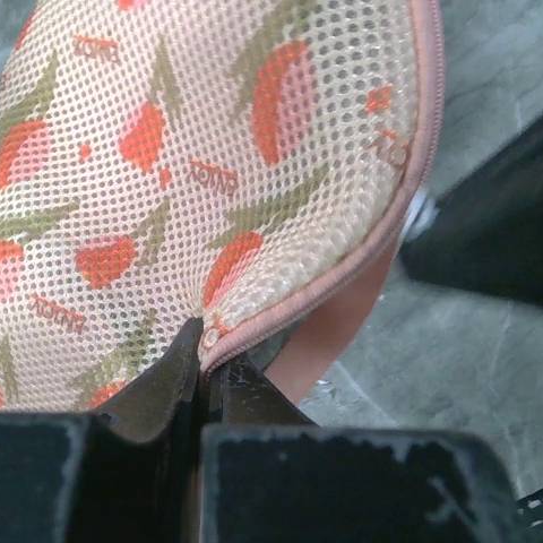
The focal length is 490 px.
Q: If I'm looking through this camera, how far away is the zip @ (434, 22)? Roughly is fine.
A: approximately 4 inches
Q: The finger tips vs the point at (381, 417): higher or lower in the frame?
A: higher
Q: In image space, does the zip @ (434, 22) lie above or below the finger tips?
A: above
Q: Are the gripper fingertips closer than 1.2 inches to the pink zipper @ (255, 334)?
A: no
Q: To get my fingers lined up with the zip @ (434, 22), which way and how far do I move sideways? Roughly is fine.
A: 2 inches right
